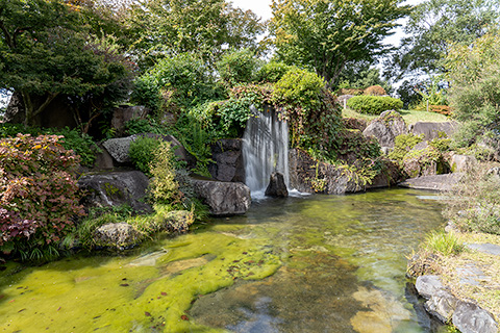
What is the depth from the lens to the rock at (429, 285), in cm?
332.2
